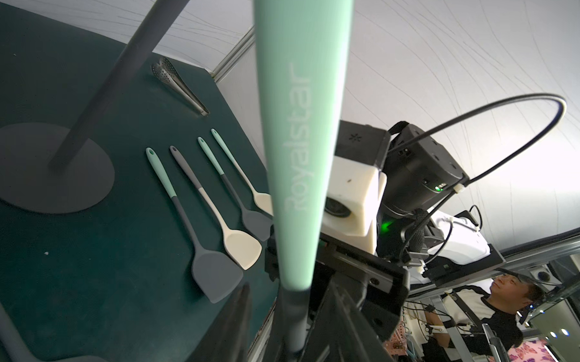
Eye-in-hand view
The range from the camera to point (525, 40) is 55 cm.
The range from the camera to point (374, 116) is 70 cm.
The range from the camera to point (164, 28) is 21 cm.
